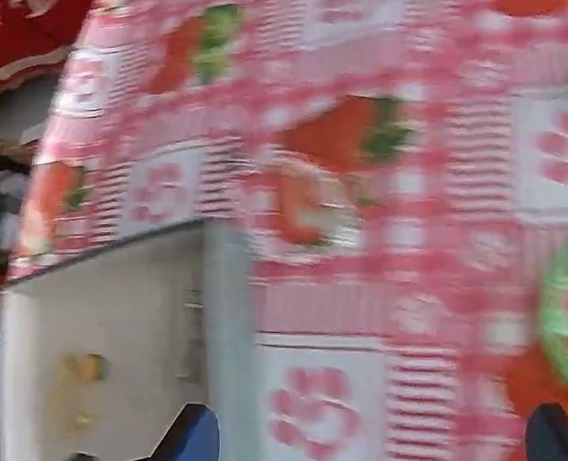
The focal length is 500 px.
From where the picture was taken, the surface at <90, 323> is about 0.316 m away.
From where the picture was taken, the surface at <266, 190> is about 0.281 m away.
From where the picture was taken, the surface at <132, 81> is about 0.397 m away.
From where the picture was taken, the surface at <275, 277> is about 0.260 m away.
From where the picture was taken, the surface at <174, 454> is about 0.093 m away.
